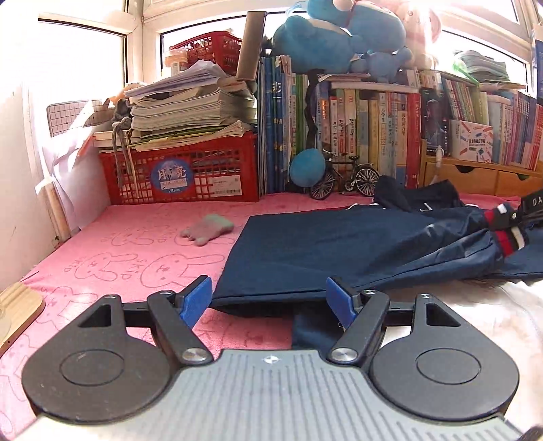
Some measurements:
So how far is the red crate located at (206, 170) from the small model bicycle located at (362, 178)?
Approximately 319 mm
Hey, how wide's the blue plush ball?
Approximately 66 mm
